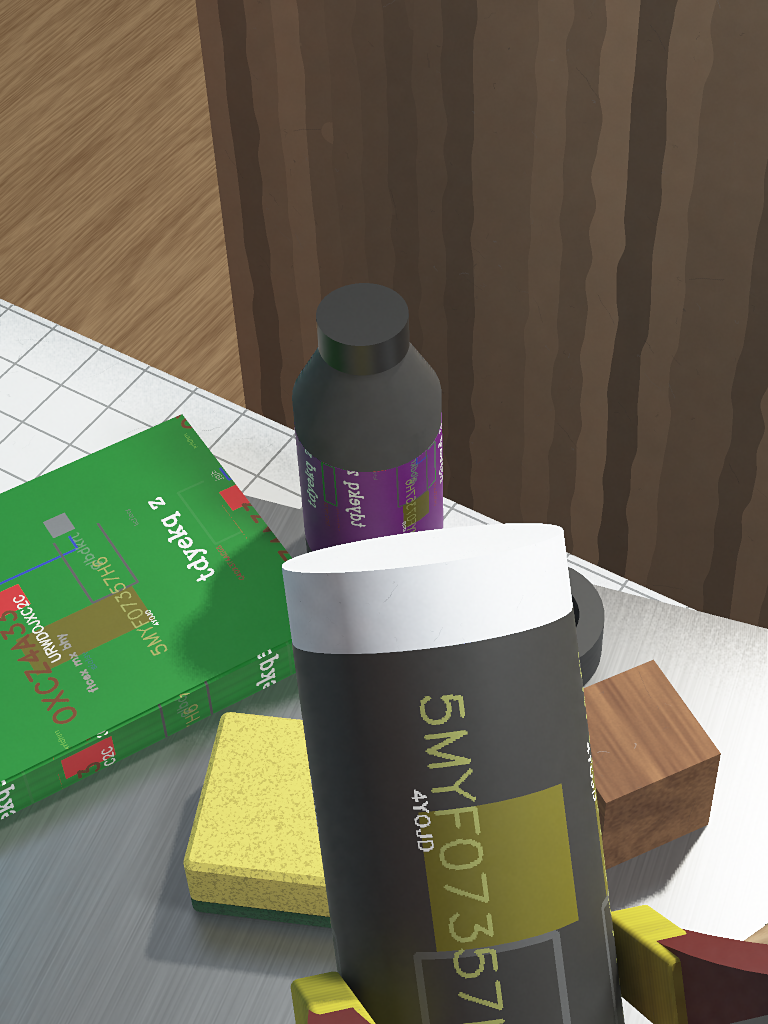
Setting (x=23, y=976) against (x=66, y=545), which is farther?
(x=66, y=545)

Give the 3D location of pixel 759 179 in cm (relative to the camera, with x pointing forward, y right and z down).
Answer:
(95.8, 19.1, -16.9)

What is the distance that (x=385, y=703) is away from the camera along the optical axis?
339mm

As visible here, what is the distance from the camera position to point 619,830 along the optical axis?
0.589m

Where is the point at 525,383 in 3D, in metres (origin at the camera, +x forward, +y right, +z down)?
(1.165, 0.087, -0.079)

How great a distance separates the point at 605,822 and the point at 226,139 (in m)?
0.693

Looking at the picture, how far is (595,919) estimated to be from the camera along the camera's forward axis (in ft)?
1.161

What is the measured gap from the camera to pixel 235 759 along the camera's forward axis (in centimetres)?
60.3

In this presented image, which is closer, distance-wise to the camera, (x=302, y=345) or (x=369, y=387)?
(x=369, y=387)

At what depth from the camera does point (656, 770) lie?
58.0 centimetres

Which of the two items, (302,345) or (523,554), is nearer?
(523,554)

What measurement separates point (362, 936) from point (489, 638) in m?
0.062

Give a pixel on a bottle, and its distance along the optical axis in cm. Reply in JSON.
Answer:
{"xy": [367, 423], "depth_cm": 61.5}

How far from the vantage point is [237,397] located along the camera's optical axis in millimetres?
1954

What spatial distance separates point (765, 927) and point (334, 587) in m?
0.293

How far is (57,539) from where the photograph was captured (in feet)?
2.234

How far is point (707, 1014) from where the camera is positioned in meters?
0.335

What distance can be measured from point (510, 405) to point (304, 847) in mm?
638
